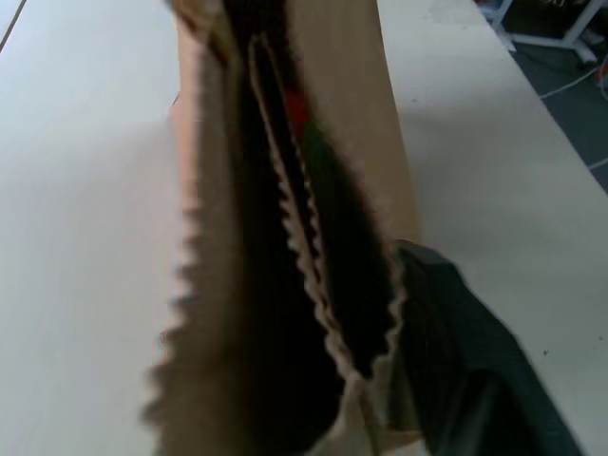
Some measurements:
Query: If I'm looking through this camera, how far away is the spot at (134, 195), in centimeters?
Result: Around 19.4 cm.
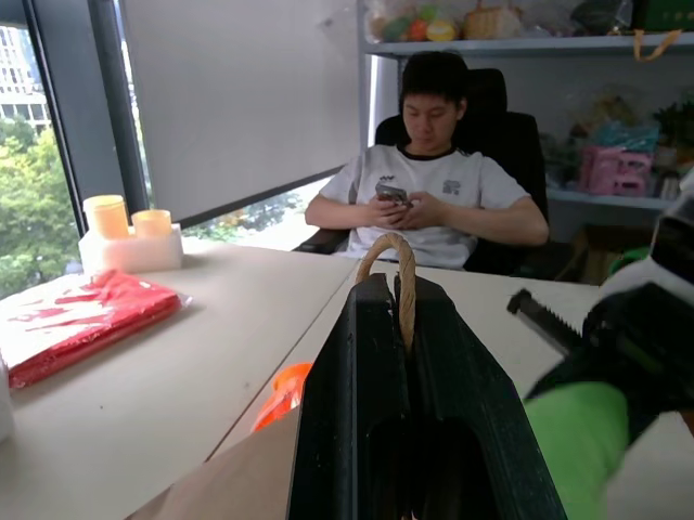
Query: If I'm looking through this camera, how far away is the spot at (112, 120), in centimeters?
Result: Around 93.9 cm.
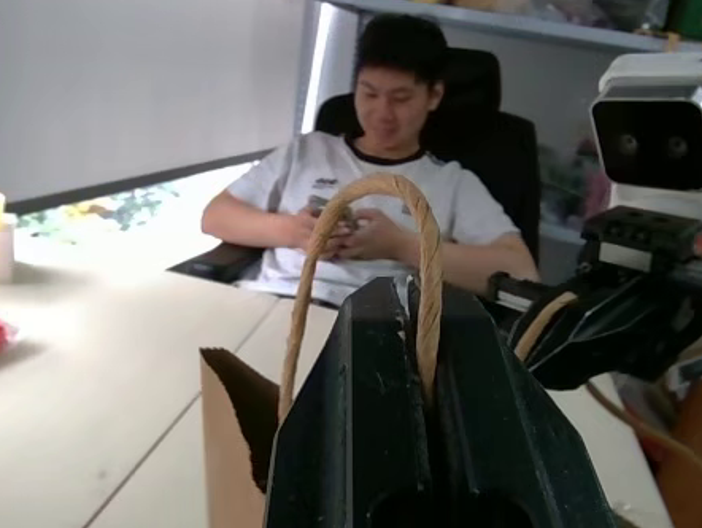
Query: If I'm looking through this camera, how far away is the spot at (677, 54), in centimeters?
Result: Around 22.5 cm.
